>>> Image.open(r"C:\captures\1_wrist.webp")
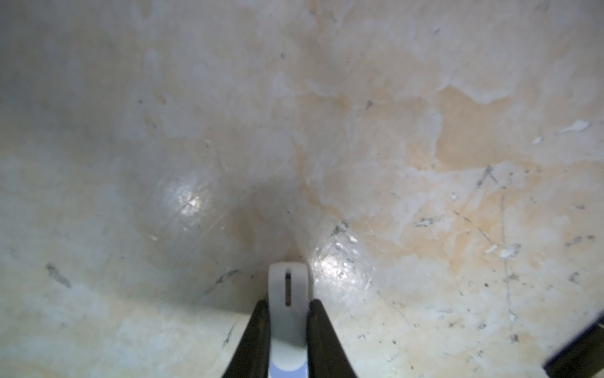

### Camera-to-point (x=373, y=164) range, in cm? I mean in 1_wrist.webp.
8.3 cm

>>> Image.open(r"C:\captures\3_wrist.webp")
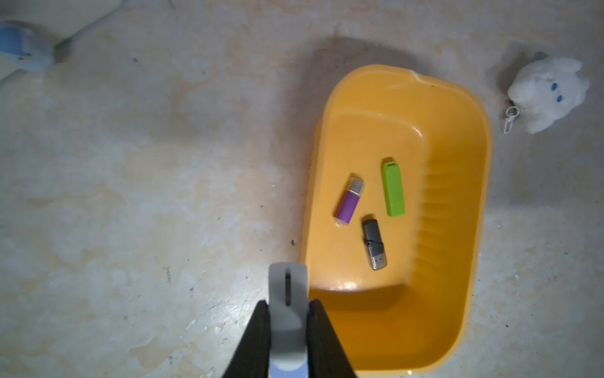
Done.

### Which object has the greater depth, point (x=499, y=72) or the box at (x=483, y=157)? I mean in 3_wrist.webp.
point (x=499, y=72)

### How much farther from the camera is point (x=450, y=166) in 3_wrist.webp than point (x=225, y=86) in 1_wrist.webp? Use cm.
16.1 cm

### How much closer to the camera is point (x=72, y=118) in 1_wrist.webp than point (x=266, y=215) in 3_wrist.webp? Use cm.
15.7 cm

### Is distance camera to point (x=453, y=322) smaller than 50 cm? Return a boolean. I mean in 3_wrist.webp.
true

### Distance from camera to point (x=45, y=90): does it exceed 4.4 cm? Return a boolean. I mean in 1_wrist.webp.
true

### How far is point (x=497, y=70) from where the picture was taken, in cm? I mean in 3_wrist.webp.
26.9 cm

